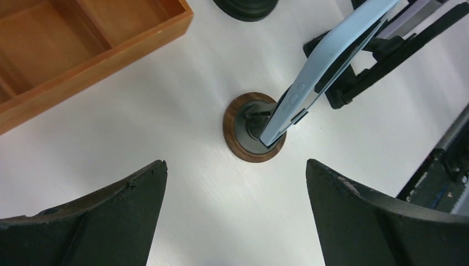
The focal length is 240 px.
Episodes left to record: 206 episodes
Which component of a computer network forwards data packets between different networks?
A router
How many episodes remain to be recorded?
206 episodes
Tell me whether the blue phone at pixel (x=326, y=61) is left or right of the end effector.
right
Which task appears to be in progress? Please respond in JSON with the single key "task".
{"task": "positioning a thin pale blue slab at a round, brown-rimmed object"}
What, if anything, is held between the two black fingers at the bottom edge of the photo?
Nothing
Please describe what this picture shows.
Two black gripper fingers extend over a white surface on which there are a round, brown-rimmed object and a wooden tray, while a thin, pale blue slab is positioned above the round object beside a black mechanism.
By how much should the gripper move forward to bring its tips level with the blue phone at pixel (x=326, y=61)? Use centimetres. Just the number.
2.3
